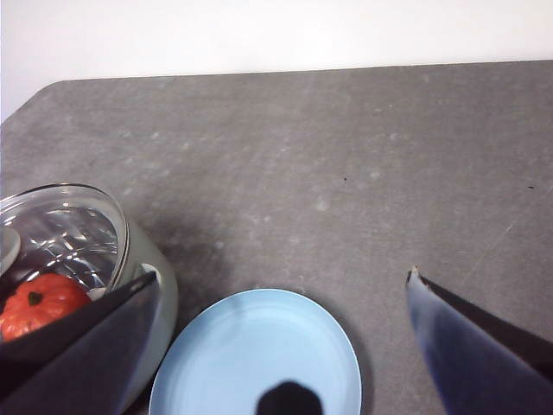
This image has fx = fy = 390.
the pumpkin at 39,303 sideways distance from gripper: left 22.9 cm
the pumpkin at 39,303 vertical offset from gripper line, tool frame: down 14.5 cm
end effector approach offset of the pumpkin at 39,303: 19.5 cm
